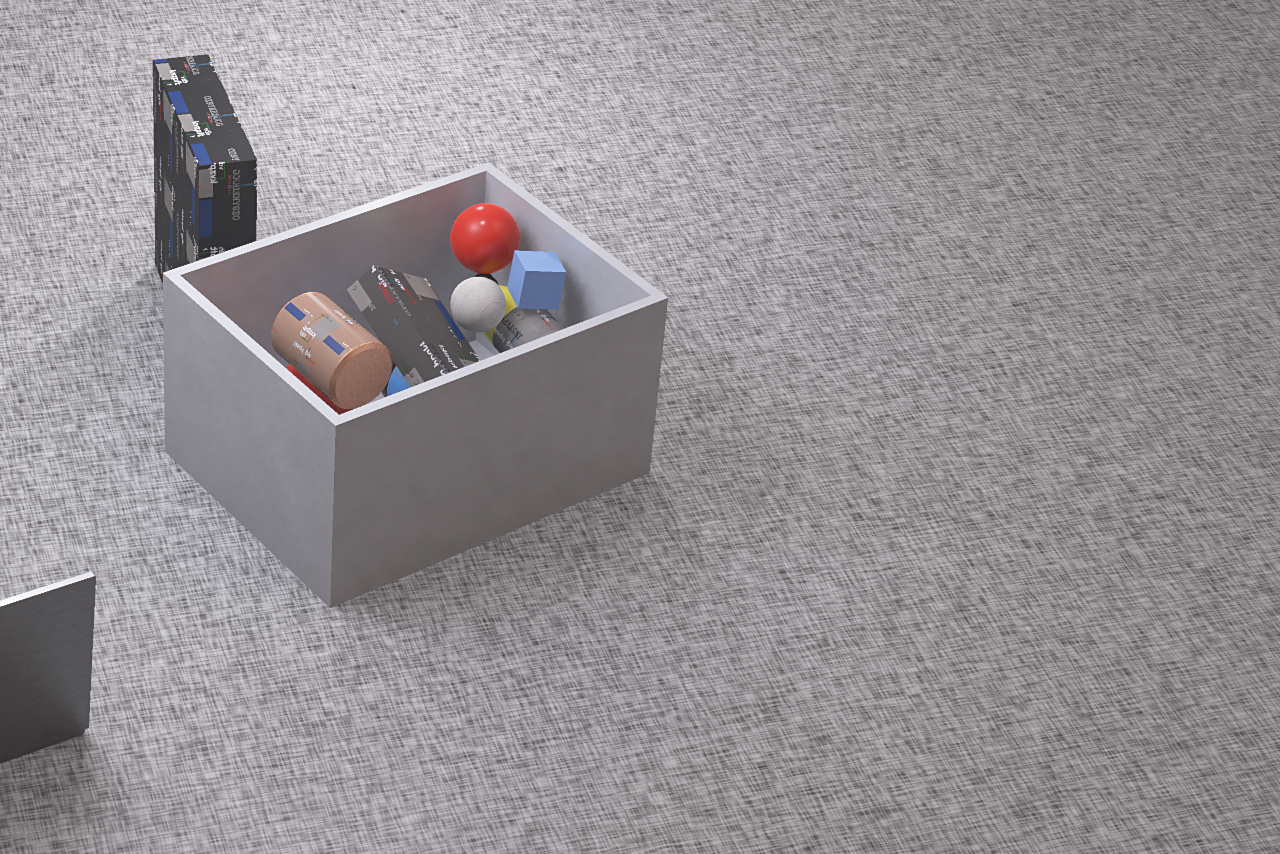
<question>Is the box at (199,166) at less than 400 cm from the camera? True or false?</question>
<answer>true</answer>
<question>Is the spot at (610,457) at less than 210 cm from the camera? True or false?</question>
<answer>false</answer>
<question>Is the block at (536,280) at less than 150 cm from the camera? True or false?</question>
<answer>false</answer>
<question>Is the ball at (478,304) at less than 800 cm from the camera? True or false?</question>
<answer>true</answer>
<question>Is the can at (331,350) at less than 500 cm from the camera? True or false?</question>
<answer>true</answer>
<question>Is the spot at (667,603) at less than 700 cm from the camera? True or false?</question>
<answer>true</answer>
